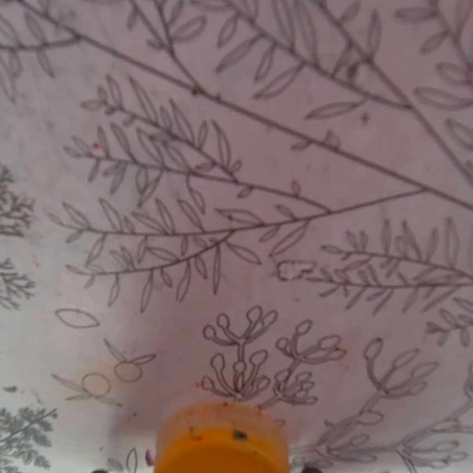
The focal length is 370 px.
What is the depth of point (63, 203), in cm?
6.8
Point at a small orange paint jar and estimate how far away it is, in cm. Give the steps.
Pixel: (222, 472)
Endpoints: (154, 467), (288, 467)
Size in pixels = 288 - 154 = 134 px
True size: about 2.8 cm
Depth = focal length * true size / size in pixels = 370 * 2.8 / 134 = 7.7 cm
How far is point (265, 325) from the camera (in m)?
0.079
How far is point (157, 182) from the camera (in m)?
0.066
